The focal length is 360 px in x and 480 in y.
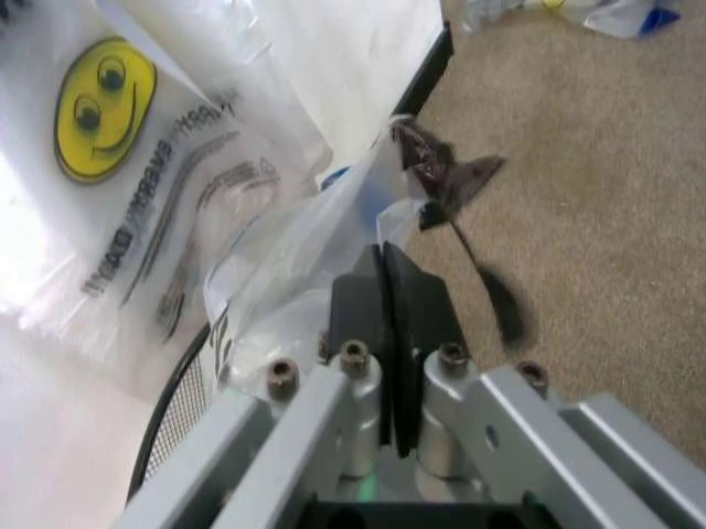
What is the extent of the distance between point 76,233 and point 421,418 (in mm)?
318

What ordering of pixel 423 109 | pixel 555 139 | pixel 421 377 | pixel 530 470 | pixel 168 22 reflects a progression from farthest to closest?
pixel 423 109 → pixel 555 139 → pixel 168 22 → pixel 421 377 → pixel 530 470

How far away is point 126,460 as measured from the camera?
441 millimetres

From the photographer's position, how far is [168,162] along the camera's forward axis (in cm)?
35.4

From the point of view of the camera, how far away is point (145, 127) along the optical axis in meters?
0.333

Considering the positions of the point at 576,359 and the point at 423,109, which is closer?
the point at 576,359

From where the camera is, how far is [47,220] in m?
0.277

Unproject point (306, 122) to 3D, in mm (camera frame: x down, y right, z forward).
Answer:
(-105, -45, 352)

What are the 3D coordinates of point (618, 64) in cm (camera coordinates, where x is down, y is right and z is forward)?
(-22.8, 40.4, 54.3)

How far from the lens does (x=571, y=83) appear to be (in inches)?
22.26

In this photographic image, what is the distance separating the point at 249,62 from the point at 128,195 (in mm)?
141

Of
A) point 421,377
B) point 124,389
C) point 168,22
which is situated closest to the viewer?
point 421,377

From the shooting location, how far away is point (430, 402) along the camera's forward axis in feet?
0.286

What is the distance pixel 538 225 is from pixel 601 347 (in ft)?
0.475

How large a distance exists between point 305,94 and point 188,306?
0.853 feet

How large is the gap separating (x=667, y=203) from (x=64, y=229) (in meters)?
0.639

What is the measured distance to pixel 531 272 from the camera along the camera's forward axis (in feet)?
1.563

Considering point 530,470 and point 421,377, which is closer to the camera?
point 530,470

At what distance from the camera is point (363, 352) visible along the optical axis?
89mm

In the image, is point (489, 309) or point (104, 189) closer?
point (104, 189)

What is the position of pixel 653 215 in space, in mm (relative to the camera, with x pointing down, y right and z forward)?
(-45, 372, 441)

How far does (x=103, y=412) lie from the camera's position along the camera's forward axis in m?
0.404
